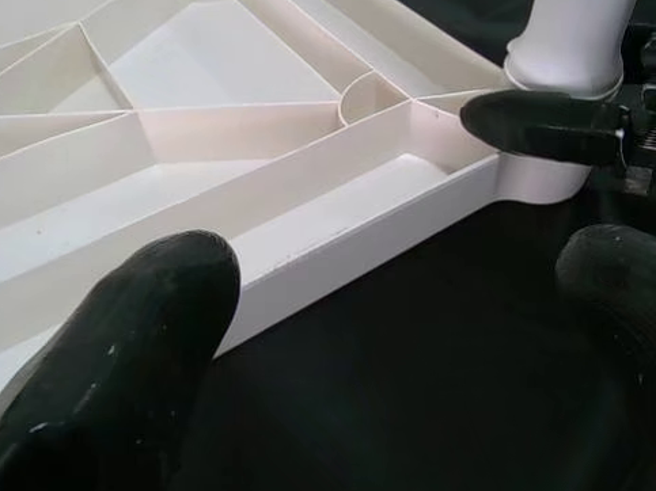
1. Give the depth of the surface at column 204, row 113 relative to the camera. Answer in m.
0.234m
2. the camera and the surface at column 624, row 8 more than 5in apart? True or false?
true
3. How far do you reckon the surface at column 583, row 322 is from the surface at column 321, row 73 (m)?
0.221m
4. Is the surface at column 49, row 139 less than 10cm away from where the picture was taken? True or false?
false
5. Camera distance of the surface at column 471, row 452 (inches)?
6.6in
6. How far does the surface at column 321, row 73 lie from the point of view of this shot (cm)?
28.0cm
